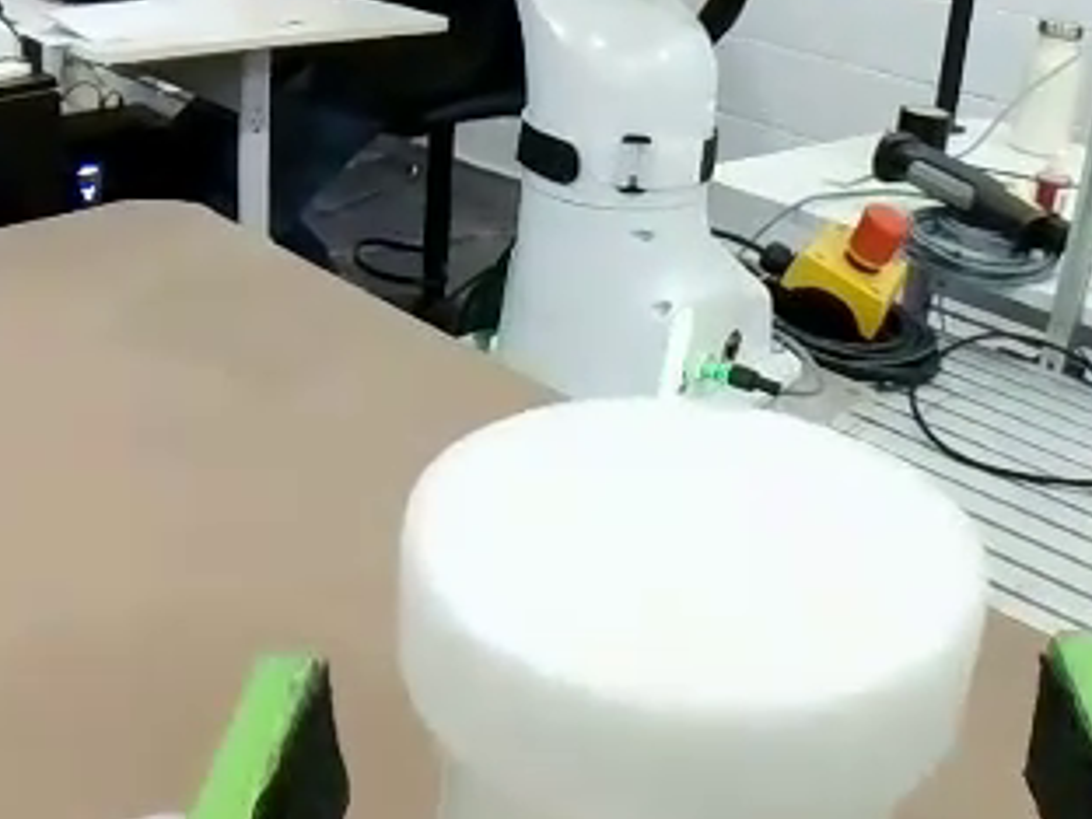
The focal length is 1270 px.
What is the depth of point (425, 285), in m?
2.620
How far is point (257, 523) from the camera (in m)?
0.401
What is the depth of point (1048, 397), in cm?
90.9
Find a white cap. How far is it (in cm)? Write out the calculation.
Position in the image: (684, 614)
Edge pixels: (404, 616), (981, 616)
Apparent size = 981 - 404 = 577 px
Actual size ~ 4.7 cm
Depth = focal length * actual size / apparent size = 1270 * 4.7 / 577 = 10.3 cm
